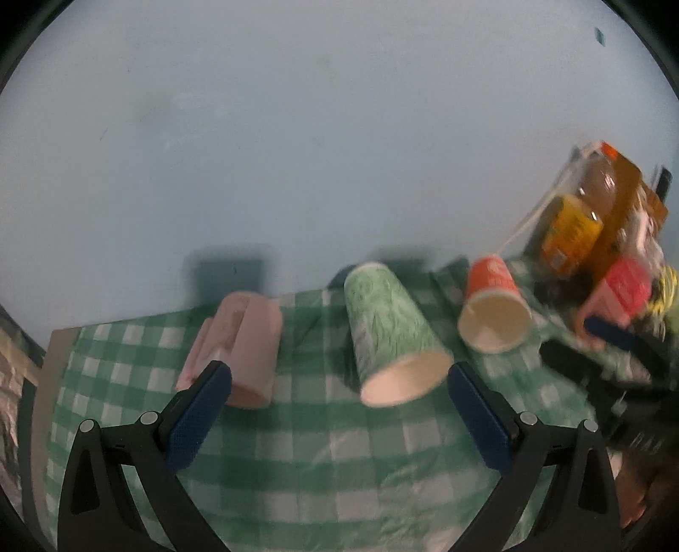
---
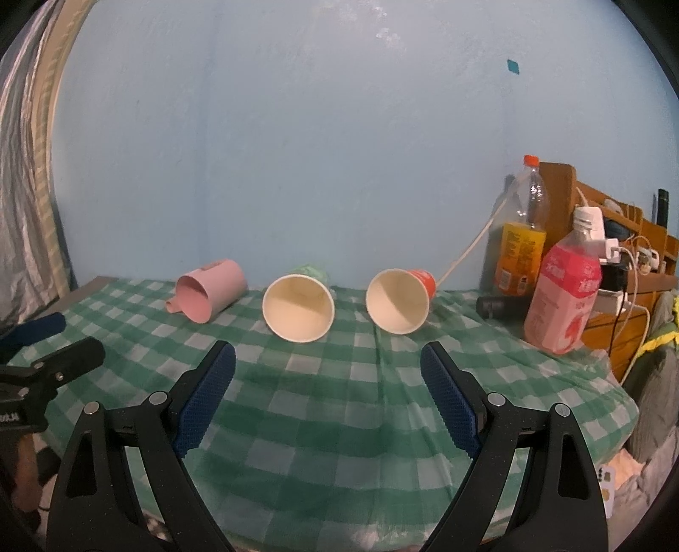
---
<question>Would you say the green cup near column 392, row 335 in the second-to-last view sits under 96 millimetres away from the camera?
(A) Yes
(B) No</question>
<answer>(B)</answer>
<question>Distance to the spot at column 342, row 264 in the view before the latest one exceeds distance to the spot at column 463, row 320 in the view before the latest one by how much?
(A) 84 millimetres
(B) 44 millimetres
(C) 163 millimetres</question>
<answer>(B)</answer>
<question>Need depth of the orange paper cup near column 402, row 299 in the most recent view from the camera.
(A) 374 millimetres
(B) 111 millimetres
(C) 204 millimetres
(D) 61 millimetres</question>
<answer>(A)</answer>
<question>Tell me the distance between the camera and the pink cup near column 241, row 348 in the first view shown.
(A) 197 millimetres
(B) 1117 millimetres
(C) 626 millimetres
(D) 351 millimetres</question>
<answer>(A)</answer>
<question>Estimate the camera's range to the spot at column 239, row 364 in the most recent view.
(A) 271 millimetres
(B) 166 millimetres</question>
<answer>(A)</answer>
